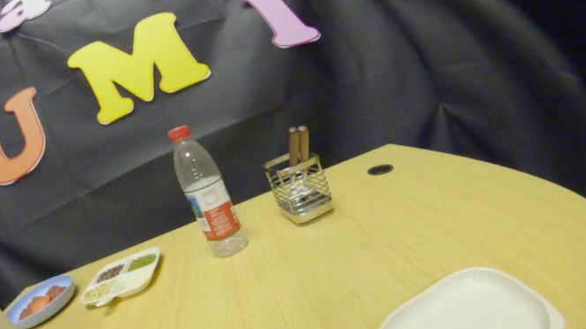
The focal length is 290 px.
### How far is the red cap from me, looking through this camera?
~0.389 m.

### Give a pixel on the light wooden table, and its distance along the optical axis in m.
(332,274), 0.300 m

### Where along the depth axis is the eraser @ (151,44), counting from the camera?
Not in this picture.

